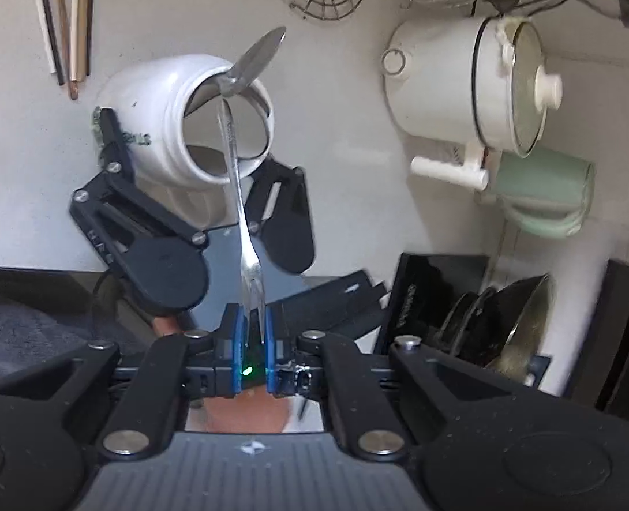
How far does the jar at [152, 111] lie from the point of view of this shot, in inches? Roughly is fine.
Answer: That's 9 in.
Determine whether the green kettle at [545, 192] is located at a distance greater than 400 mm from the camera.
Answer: Yes.
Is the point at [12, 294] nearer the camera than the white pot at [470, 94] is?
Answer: Yes.
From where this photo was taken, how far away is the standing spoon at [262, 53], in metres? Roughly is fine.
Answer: 0.20 m or so.
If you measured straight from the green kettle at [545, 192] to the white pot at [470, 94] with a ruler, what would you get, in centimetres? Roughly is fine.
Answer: My estimate is 40 cm.
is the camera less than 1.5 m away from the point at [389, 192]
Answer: Yes.
